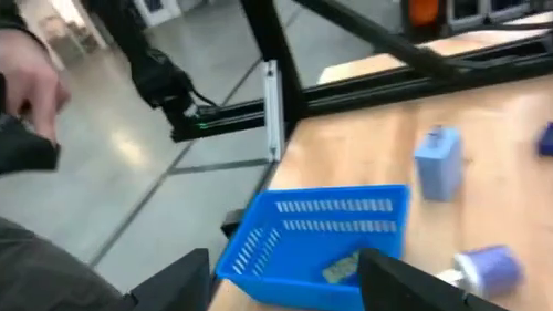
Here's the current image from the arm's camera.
As a diptych made by cutting this image in two, which panel omits the small blue block at <437, 155>, right or left?
[A] right
[B] left
Answer: B
Suppose someone pokes the small blue block at <437, 155> so it slides left in the picture; does it go away from the centre or toward the centre of the frame?
[A] away from the centre
[B] toward the centre
Answer: B
